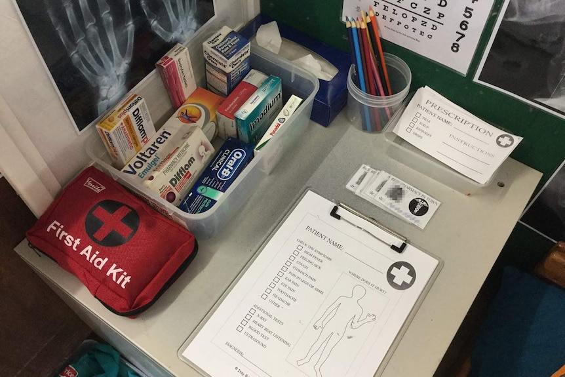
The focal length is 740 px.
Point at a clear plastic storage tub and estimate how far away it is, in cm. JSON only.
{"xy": [253, 168], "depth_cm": 107.2}
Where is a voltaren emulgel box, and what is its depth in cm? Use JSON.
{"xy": [175, 132], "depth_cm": 109.4}
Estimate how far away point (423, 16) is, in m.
1.055
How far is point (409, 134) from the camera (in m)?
1.130
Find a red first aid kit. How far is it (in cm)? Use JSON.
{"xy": [113, 242], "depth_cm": 99.8}
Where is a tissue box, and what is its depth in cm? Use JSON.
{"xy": [327, 88], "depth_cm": 115.4}
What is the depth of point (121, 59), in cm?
101.3
